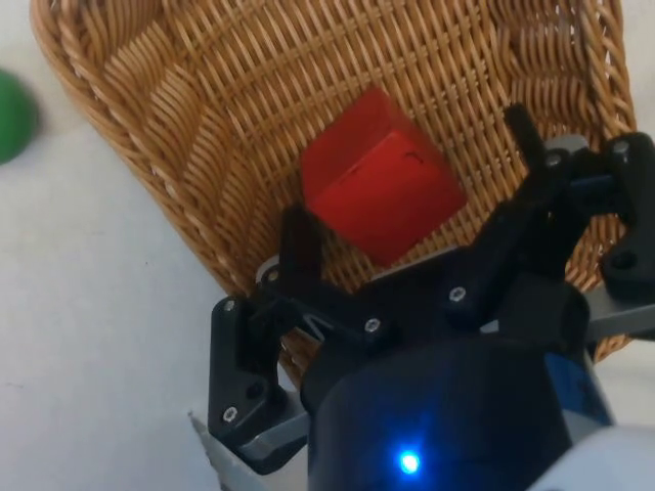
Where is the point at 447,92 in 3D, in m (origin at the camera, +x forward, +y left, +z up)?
(0.301, -0.057, 0.079)

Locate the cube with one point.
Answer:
(381,175)

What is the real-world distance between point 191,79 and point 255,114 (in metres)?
0.033

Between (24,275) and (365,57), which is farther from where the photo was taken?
(24,275)

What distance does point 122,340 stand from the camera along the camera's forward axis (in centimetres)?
36.9

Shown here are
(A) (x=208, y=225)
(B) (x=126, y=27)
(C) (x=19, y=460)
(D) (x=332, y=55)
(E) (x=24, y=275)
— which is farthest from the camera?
(C) (x=19, y=460)

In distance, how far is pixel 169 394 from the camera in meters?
0.400

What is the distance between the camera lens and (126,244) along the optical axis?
333mm

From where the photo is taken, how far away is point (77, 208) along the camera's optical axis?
1.038 feet

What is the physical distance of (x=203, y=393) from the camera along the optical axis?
0.404 m

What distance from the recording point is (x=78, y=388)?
0.386 meters

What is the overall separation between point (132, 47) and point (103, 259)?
13.4 cm

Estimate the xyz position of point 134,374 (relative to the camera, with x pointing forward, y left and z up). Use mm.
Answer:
(386, 120, -73)

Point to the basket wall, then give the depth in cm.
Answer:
(155, 132), 24.2 cm

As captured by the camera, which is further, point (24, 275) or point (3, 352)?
point (3, 352)

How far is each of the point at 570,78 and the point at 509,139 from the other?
0.058 meters

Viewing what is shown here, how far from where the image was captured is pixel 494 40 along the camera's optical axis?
0.290m

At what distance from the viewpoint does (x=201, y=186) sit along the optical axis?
0.261 metres

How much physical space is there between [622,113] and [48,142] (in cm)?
25.6
